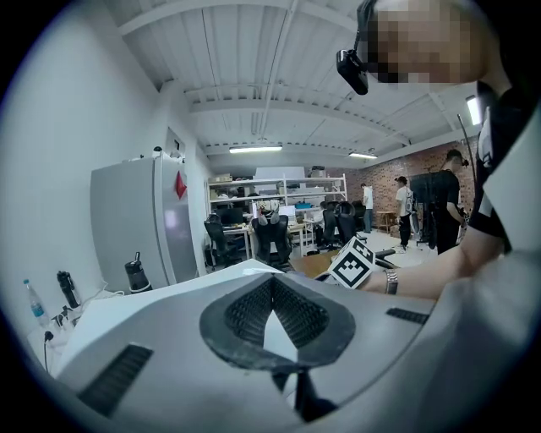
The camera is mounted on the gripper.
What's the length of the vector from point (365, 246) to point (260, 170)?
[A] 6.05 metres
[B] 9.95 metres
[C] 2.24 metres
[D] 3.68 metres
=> [D]
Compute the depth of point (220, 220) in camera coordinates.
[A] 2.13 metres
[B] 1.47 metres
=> [A]
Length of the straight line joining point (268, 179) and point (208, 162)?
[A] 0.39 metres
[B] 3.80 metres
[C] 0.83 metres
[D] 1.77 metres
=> [D]
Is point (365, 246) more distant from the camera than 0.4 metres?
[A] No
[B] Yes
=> [A]
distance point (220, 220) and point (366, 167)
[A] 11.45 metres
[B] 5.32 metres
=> [B]
